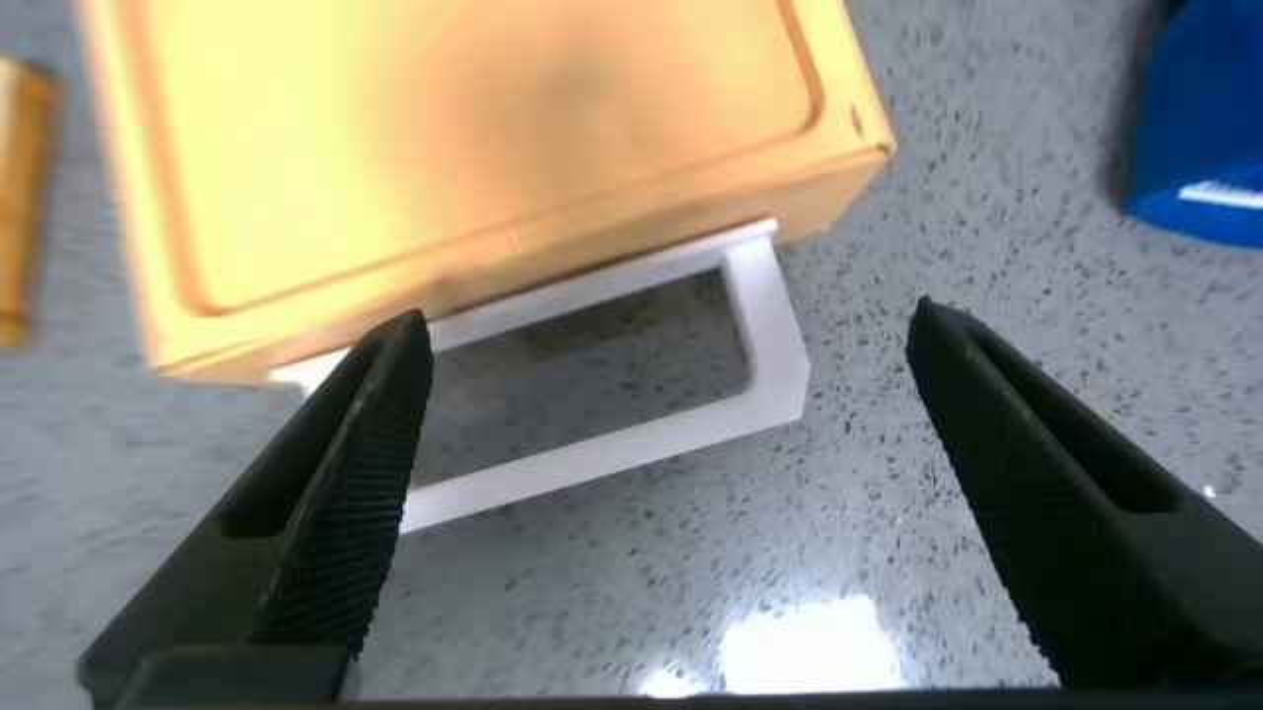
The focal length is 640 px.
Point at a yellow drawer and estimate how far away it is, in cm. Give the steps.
Location: (474, 168)
Endpoints: (115, 191), (859, 191)
Size in the image = 859 - 115 = 744 px
True size ≈ 20.4 cm
Depth = focal length × true size / size in the image = 640 × 20.4 / 744 = 17.5 cm
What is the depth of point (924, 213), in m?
0.227
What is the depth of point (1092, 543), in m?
0.074
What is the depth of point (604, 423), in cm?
22.8
